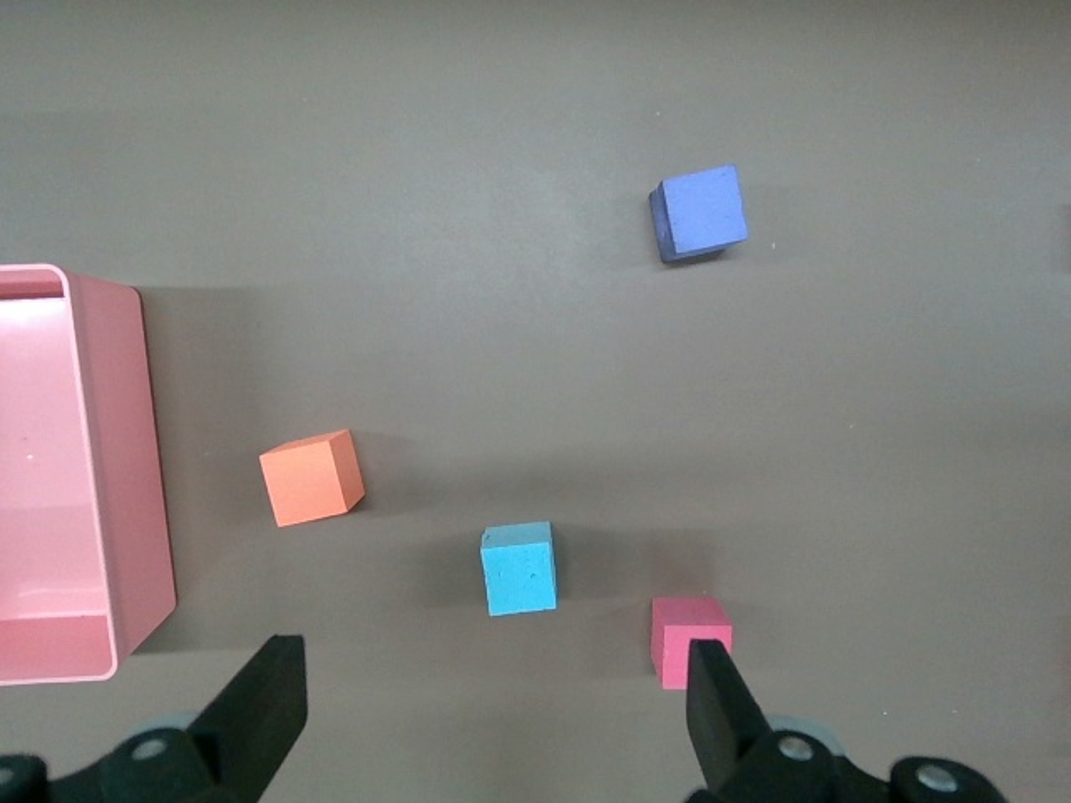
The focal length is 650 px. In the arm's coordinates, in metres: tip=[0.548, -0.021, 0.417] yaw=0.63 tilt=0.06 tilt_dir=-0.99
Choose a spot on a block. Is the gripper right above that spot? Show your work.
Block: at (313, 480)
Spot straight below the gripper: (531, 408)
Gap right in the picture ≈ -0.178 m
Gap up in the picture ≈ -0.047 m
Picture right, in the arm's axes = (cos(yaw), sin(yaw)) = (cos(0.63), sin(0.63)) = (0.808, 0.589)
Picture up, in the arm's axes = (-sin(yaw), cos(yaw)) = (-0.589, 0.808)
Move = gap right × picture right + gap up × picture up = -0.178 × (0.808, 0.589) + (-0.047) × (-0.589, 0.808) = (-0.116, -0.143) m
Goal = tip + move = (0.548, -0.021) + (-0.116, -0.143) = (0.432, -0.164) m
Length of the move = √((-0.116)² + (-0.143)²) = 0.184 m
Lined up (within 0.02 m)? 0.184 ≥ 0.02, so no
